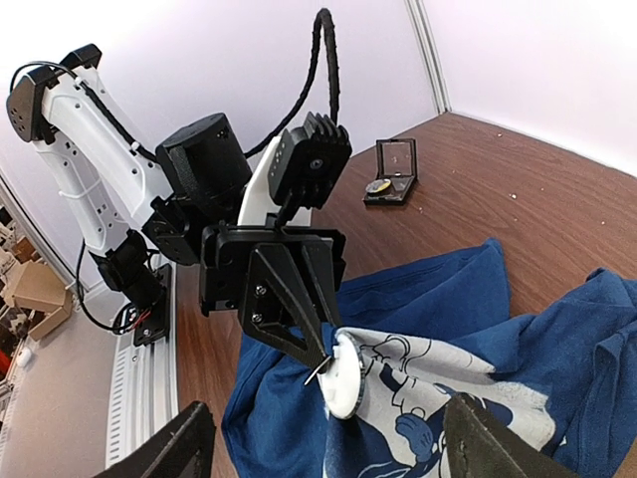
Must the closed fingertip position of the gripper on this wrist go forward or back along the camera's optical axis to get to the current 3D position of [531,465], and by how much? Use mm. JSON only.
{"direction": "back", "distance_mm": 43}

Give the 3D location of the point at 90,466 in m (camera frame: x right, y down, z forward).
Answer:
(-0.305, 0.300, 0.295)

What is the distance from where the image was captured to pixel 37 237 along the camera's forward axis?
1.886 feet

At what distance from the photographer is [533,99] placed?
0.515m

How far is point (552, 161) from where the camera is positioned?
455 mm

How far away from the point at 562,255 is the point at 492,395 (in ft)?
0.707

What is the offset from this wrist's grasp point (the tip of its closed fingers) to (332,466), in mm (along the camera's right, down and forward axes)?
(3, 52, 40)

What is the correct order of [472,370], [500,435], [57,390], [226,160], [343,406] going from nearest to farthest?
1. [500,435]
2. [343,406]
3. [472,370]
4. [226,160]
5. [57,390]

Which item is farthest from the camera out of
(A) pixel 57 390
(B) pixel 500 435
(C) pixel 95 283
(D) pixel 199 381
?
(C) pixel 95 283

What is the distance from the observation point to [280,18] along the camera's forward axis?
1.926 feet

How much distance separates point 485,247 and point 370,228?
0.579 feet

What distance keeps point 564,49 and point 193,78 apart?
2.216 ft

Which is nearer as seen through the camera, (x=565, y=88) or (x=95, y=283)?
(x=565, y=88)

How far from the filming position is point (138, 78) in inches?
21.20

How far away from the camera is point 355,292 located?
0.398 metres

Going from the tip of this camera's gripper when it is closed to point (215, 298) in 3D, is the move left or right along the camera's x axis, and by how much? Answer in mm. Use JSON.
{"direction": "left", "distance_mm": 74}

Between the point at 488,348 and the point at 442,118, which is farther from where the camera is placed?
the point at 442,118

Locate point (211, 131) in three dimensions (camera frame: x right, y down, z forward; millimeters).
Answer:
(-85, -79, 239)

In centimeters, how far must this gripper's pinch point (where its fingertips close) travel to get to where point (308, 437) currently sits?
21.0

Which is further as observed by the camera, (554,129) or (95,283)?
(95,283)

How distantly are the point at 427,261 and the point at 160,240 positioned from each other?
301 millimetres

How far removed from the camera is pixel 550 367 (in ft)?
0.715

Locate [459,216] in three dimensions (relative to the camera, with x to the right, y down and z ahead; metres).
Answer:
(0.188, -0.028, 0.442)

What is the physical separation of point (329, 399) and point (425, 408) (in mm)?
53

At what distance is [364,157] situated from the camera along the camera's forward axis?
0.692 meters

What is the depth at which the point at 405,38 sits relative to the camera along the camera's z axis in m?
0.700

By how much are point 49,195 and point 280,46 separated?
23.54 inches
